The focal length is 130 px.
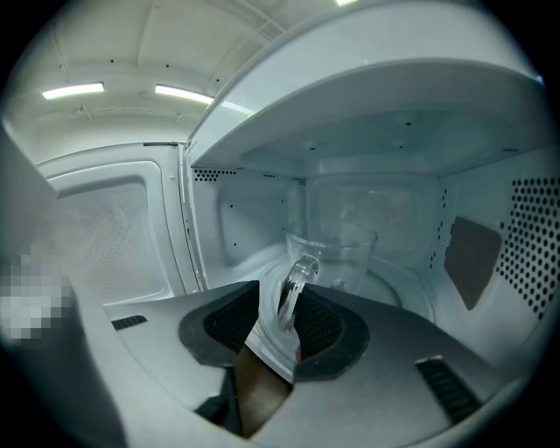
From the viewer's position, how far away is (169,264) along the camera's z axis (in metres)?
0.137

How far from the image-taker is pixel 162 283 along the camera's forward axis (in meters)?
0.135

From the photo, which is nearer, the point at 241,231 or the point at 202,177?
the point at 202,177

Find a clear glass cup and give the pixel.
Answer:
(337, 255)

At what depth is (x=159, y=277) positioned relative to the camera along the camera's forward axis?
133 mm

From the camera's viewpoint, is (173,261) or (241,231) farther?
(241,231)

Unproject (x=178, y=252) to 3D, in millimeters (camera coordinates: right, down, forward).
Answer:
(-127, 41, 144)

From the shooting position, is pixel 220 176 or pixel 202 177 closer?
pixel 202 177

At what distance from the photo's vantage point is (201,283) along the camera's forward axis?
0.166 metres

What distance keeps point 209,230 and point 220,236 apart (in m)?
0.021

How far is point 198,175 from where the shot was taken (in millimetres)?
147

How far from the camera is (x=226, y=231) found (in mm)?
194

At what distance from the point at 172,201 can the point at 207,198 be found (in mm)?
44

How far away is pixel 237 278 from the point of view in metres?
0.213

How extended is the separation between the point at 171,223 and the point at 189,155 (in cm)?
8.5

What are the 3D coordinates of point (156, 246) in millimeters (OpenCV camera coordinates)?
(-150, 31, 127)

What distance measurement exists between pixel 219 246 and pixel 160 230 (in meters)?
0.082

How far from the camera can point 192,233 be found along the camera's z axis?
0.156 meters
